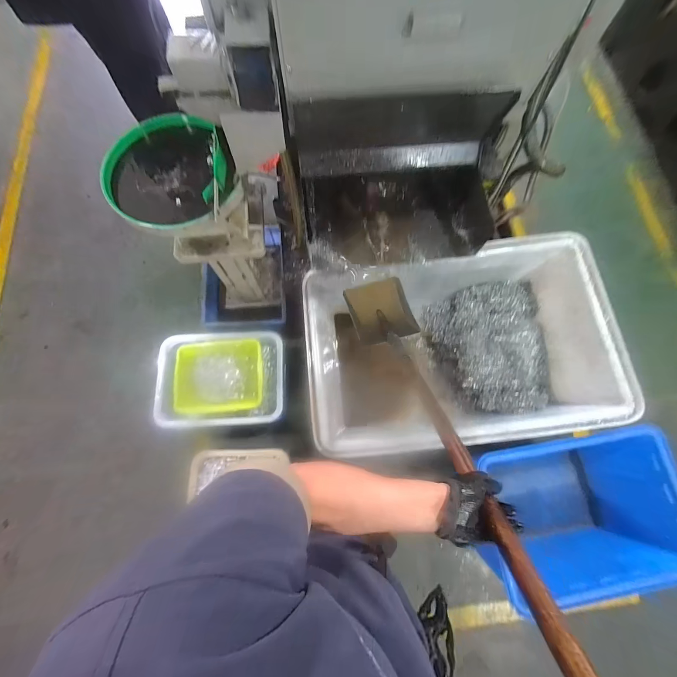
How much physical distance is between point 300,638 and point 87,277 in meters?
1.761

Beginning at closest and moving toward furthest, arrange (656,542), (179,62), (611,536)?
(179,62)
(656,542)
(611,536)

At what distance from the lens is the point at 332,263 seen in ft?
3.400

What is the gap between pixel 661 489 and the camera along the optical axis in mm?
1002

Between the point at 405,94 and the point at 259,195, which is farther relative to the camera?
the point at 259,195

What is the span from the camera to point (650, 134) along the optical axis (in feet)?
5.995

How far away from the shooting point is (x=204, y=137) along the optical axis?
861 mm

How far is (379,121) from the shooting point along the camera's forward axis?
0.805 m

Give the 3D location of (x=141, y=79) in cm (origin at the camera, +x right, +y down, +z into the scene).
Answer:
(-71.6, -94.6, 112.3)

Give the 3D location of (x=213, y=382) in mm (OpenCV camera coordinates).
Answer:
(-499, 174, 1225)

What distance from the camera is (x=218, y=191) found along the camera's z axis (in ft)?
2.611

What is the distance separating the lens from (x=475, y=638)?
116.5 centimetres

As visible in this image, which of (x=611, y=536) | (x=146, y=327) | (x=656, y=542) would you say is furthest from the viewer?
(x=146, y=327)

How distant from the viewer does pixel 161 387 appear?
1221mm

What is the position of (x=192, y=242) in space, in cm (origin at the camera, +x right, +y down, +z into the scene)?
(-47.6, -31.7, 100.0)

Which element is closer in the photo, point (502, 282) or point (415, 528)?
point (415, 528)

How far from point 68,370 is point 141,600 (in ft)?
5.505

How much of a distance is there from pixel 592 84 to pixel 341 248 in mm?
2125

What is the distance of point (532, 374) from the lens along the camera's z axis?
116.4 cm

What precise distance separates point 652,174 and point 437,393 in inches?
69.92

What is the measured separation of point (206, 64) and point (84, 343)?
129.6cm

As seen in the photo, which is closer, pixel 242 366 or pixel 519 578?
pixel 519 578

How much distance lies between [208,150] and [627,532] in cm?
191.8
